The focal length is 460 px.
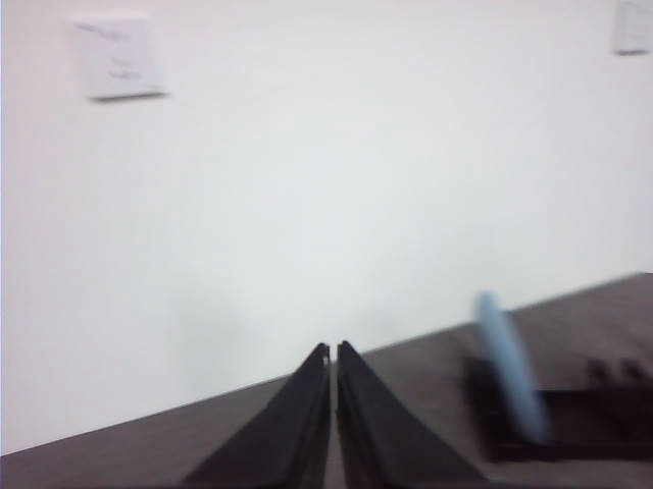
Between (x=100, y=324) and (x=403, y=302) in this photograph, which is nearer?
(x=100, y=324)

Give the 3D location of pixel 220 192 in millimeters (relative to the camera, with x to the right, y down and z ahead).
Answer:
(-171, -75, 667)

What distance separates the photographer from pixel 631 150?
978 mm

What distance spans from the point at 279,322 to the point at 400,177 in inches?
12.42

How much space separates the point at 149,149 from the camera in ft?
2.019

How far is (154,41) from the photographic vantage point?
0.585m

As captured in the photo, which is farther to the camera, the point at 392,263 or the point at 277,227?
the point at 392,263

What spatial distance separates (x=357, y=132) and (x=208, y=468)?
2.258 feet

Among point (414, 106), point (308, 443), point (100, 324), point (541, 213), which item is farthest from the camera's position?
point (541, 213)

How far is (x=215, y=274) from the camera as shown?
27.49 inches

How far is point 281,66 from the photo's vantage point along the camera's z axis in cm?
65.2

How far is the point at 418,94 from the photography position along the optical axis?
2.460 ft

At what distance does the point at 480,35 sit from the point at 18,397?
88.0 cm

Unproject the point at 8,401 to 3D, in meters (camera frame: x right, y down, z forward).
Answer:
(-0.454, 0.217, 0.635)

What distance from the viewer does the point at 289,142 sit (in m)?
0.686

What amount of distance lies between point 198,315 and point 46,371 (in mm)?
212

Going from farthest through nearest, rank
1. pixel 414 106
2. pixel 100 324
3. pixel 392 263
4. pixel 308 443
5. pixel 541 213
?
pixel 541 213 → pixel 392 263 → pixel 414 106 → pixel 100 324 → pixel 308 443

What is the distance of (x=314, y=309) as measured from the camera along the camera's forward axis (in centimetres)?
78.4

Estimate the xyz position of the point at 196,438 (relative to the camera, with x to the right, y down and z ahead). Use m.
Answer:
(-0.212, 0.290, 0.691)

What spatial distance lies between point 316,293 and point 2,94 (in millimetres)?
499

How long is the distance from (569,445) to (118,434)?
64.0cm

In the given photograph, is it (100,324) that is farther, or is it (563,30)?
(563,30)

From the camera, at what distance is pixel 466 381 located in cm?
77.6
